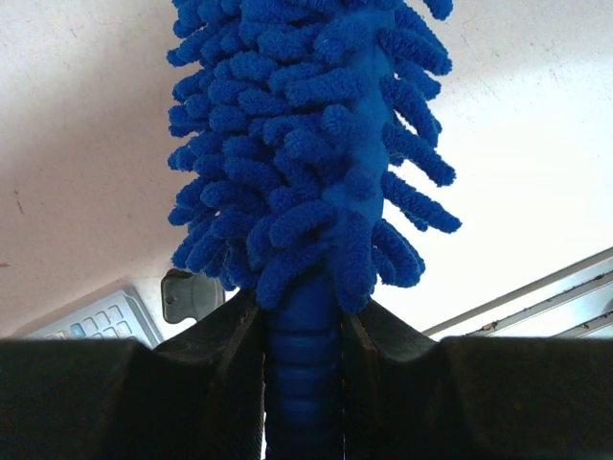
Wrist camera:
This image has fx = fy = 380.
viewer distance to the surface at <384, 338>: 80 millimeters.
camera range to the duster at pixel <306, 144>: 97 millimeters.
the surface at <577, 144> z-depth: 264 millimeters.
the surface at <533, 234> ↔ the duster at pixel <306, 144> distance: 242 millimeters.
further back: the surface at <136, 84> or the surface at <405, 62>: The surface at <136, 84>.
range the surface at <405, 62> to the surface at <136, 84>: 218 millimeters.
